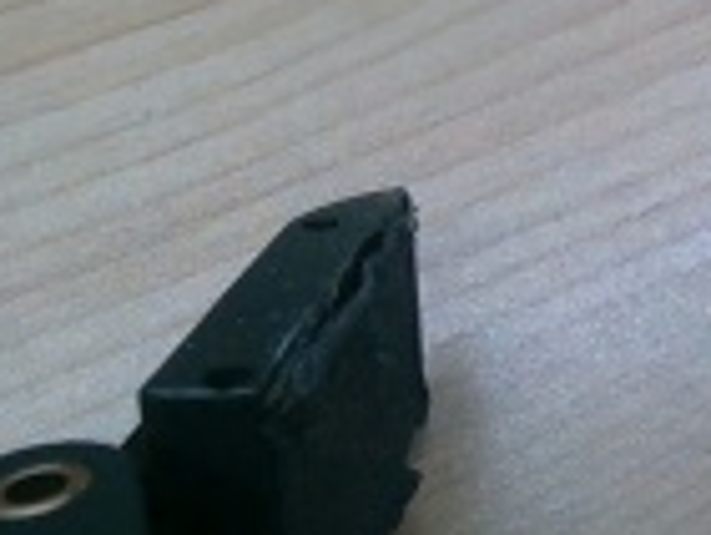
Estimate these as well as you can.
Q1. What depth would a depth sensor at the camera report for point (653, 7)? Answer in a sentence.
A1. Relative to the camera, point (653, 7) sits at a depth of 13 centimeters.

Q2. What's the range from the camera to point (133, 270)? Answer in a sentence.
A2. From the lens, point (133, 270) is about 12 centimeters away.

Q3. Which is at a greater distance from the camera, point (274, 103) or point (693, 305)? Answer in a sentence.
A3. Between point (693, 305) and point (274, 103), the one that lies farther from the camera is point (274, 103).

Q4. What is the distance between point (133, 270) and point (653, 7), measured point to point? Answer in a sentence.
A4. The 3D distance between point (133, 270) and point (653, 7) comes to 7 centimeters.

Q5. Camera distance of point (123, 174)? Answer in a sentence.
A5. Point (123, 174) sits 13 centimeters from the camera.

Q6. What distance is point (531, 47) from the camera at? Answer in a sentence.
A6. From the viewpoint of this photo, point (531, 47) is 13 centimeters away.

